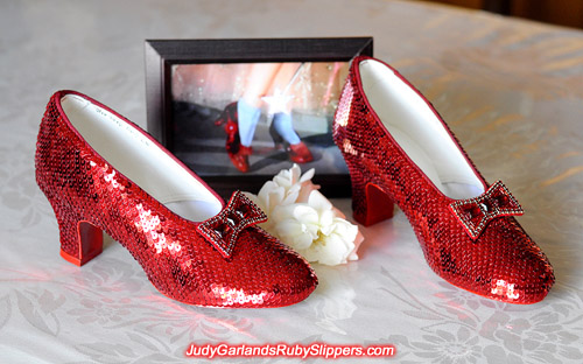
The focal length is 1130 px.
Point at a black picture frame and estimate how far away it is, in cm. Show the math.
Position in the image: (238, 55)
Edge pixels: (147, 88), (371, 55)
Size in pixels = √((371 − 147)² + (88 − 55)²) = 226 px
Actual size ≈ 18.9 cm
Distance from the camera = focal length × actual size ÷ size in pixels = 1130 × 18.9 ÷ 226 = 94.5 cm
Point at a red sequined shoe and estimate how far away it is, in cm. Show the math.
Position in the image: (159, 212)
Edge pixels: (40, 133), (299, 301)
Size in pixels = √((299 − 40)² + (301 − 133)²) = 309 px
Actual size ≈ 21.5 cm
Distance from the camera = focal length × actual size ÷ size in pixels = 1130 × 21.5 ÷ 309 = 78.6 cm
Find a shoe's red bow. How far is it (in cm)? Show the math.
Position in the image: (485, 208)
Edge pixels: (458, 218), (513, 197)
Size in pixels = √((513 − 458)² + (218 − 197)²) = 59 px
Actual size ≈ 4.1 cm
Distance from the camera = focal length × actual size ÷ size in pixels = 1130 × 4.1 ÷ 59 = 78.5 cm
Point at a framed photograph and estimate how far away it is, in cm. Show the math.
Position in the image: (251, 107)
Edge pixels: (148, 98), (332, 114)
Size in pixels = √((332 − 148)² + (114 − 98)²) = 185 px
Actual size ≈ 15.6 cm
Distance from the camera = focal length × actual size ÷ size in pixels = 1130 × 15.6 ÷ 185 = 95.3 cm
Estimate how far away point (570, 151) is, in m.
1.06
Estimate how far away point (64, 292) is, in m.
0.80
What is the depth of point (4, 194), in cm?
95.5
